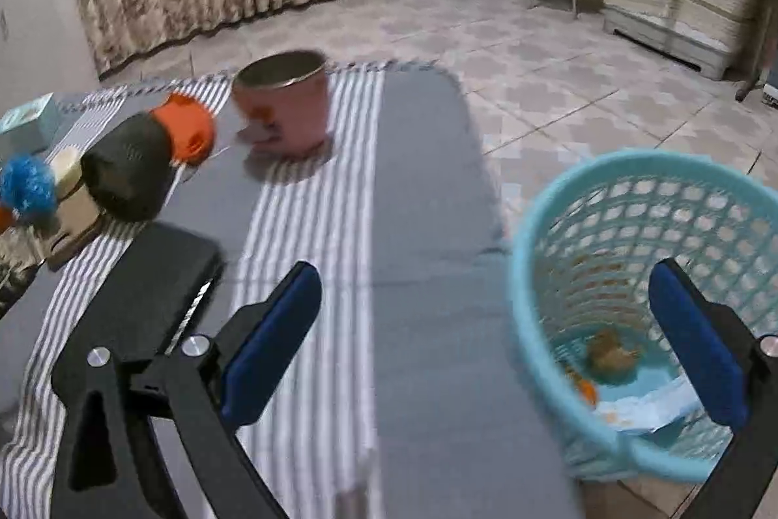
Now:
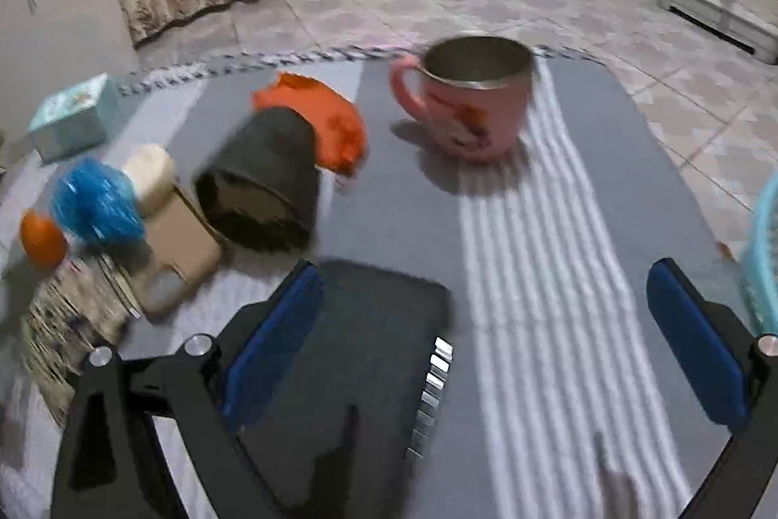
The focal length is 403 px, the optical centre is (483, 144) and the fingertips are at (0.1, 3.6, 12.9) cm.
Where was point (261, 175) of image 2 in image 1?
[119, 162]
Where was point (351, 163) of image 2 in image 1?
[195, 158]
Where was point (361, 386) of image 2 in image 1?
[138, 311]
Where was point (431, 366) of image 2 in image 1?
[192, 304]
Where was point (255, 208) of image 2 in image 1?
[120, 188]
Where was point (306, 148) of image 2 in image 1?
[156, 143]
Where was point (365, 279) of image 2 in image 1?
[161, 235]
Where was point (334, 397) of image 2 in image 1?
[119, 317]
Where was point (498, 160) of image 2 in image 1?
[307, 155]
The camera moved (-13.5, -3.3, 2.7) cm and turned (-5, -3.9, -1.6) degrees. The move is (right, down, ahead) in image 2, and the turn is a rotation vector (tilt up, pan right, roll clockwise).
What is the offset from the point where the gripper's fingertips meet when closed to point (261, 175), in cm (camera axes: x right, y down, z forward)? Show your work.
Match in image 1: (119, 162)
Lens distortion: too large to triangulate
Estimated depth: about 18.0 cm
Right of the camera: about -11.2 cm
Down from the camera: about 1.6 cm
Offset = (right, down, depth) - fingertips = (-11.2, 1.6, 18.0) - (0.1, 3.6, 12.9) = (-11.3, -2.0, 5.1) cm
Between the fingers? no
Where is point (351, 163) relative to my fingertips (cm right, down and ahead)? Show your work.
Match in image 1: (195, 158)
Lens distortion: too large to triangulate
Estimated depth: about 26.8 cm
Right of the camera: about -9.1 cm
Down from the camera: about 1.4 cm
Offset = (right, down, depth) - fingertips = (-9.1, 1.4, 26.8) - (0.1, 3.6, 12.9) = (-9.2, -2.2, 13.9) cm
Between the fingers? no
